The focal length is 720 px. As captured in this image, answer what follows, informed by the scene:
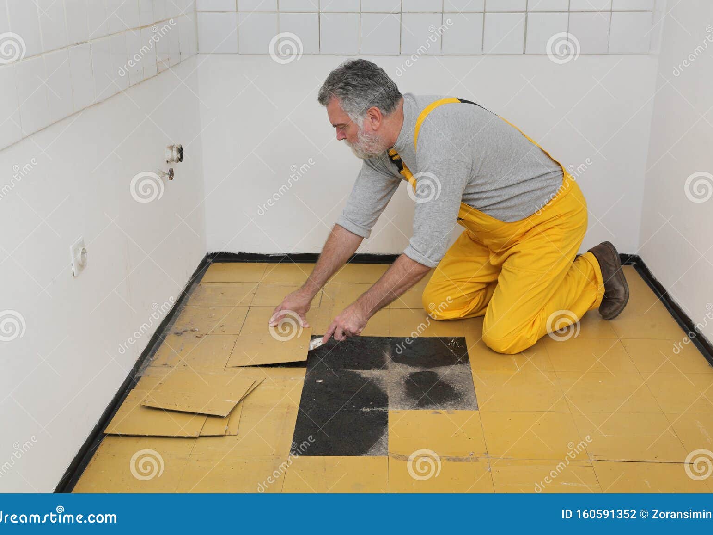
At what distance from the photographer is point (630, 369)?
236 cm

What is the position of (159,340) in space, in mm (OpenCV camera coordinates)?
(-692, 255, 2534)

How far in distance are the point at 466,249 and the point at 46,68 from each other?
5.33 feet

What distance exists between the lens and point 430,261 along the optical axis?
201cm

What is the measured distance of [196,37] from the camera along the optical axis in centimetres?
295

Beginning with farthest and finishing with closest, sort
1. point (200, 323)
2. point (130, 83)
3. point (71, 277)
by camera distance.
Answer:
point (200, 323)
point (130, 83)
point (71, 277)

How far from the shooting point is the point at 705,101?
8.14 ft

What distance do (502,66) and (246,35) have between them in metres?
1.05

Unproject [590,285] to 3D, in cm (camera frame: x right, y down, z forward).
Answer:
(86, 7, 264)

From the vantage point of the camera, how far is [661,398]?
7.19ft

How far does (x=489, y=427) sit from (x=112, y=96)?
56.4 inches

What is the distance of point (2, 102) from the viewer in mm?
1444

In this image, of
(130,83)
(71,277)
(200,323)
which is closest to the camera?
(71,277)

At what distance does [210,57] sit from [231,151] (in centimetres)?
40

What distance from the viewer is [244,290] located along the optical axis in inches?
117

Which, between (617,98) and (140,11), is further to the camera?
(617,98)

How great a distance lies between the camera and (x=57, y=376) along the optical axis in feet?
5.77

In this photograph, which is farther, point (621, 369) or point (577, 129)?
point (577, 129)

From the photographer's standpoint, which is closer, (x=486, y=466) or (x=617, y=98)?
(x=486, y=466)

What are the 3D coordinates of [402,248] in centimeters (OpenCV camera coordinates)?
(21, -8, 322)

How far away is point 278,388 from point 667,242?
163cm

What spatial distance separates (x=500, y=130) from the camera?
88.1 inches

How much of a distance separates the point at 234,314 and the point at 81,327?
0.88 meters
